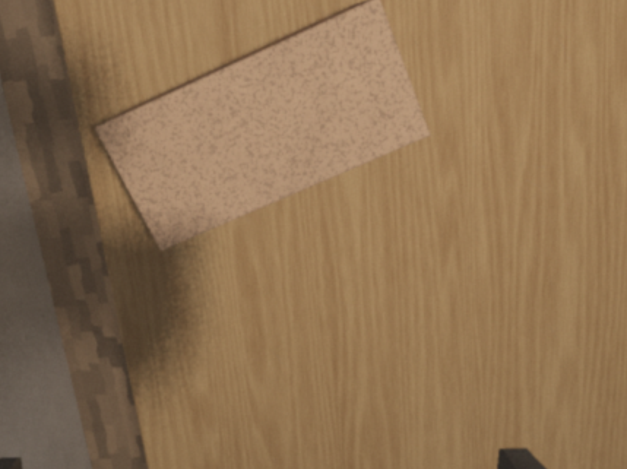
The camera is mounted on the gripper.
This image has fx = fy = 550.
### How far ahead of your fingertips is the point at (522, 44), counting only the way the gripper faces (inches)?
The point at (522, 44) is 15.0 inches ahead.

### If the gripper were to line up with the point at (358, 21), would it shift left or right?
Right, that's it.

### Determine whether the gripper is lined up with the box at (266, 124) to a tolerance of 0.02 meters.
yes

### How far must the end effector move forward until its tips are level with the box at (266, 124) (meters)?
Something like 0.294 meters.

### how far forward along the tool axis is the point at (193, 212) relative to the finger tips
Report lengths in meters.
About 0.296 meters, forward only.

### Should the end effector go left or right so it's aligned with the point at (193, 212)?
Left for the point at (193, 212).

